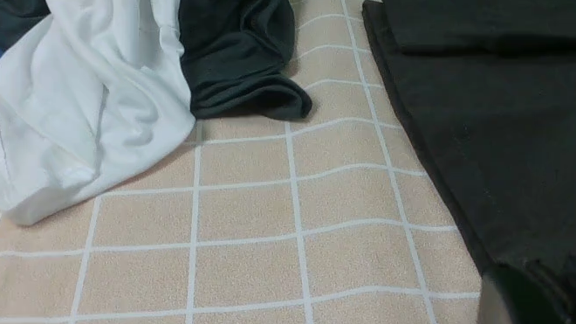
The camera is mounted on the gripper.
Operator: Is the surface at x=474, y=21 nearer to the camera than the surface at x=395, y=259, or the other way round?
Robot: The surface at x=395, y=259.
Operator: Straight-line distance, the surface at x=208, y=273 to the surface at x=85, y=188? A rough figure will do.
Robot: 85 millimeters.
Operator: Find the distance between the surface at x=476, y=190 and the camera. A rough figure will do.
Robot: 365 millimeters.
